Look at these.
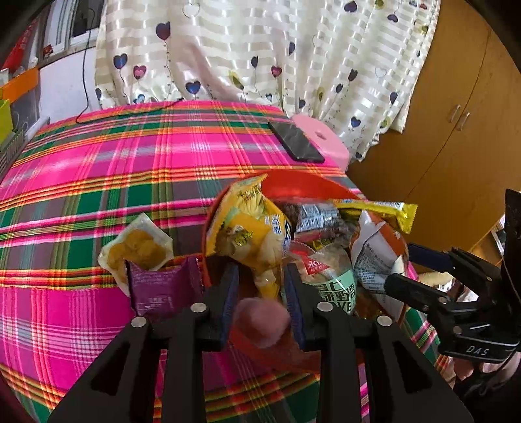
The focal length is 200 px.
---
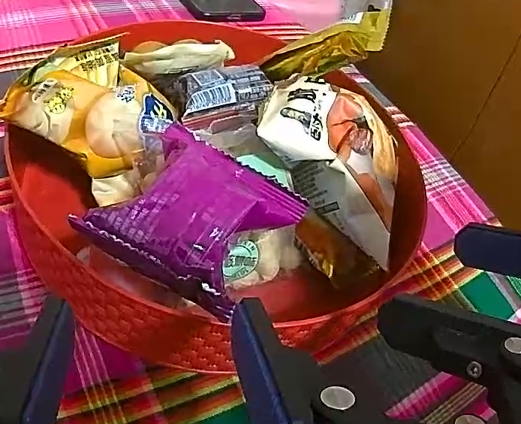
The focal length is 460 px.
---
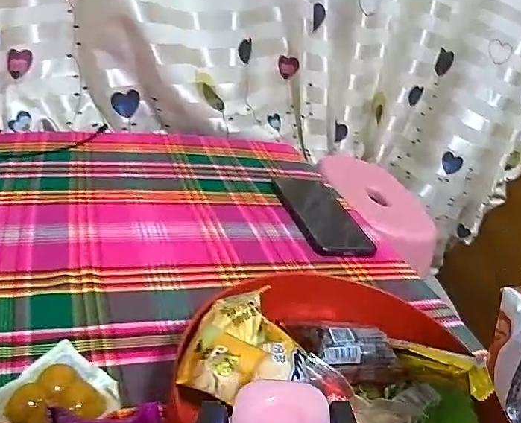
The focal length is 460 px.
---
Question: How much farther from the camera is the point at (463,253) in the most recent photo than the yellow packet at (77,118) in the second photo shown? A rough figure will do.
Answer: 94 cm

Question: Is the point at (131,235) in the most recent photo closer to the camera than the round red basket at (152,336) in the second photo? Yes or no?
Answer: no

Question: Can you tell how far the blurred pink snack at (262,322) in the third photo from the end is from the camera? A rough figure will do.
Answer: 12 cm

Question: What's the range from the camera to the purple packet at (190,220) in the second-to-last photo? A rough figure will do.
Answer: 15 cm

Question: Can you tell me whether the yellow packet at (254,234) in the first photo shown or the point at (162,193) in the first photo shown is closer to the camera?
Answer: the yellow packet at (254,234) in the first photo shown

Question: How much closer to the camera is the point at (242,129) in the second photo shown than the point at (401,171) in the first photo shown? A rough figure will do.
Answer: 54 cm

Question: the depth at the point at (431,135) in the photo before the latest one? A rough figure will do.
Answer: 106 cm

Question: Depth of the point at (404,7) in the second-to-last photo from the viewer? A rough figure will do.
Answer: 99 cm

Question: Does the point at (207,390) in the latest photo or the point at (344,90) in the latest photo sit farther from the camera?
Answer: the point at (344,90) in the latest photo

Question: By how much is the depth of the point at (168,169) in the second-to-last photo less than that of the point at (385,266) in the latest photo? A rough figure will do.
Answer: 32 cm

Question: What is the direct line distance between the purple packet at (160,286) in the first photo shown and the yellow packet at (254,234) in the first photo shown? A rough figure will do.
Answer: 8 cm

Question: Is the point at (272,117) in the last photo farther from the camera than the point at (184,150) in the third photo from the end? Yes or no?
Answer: yes

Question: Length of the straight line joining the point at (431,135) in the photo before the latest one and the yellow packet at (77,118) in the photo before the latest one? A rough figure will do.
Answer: 102 cm

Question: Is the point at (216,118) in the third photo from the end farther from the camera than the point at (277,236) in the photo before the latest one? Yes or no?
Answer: yes

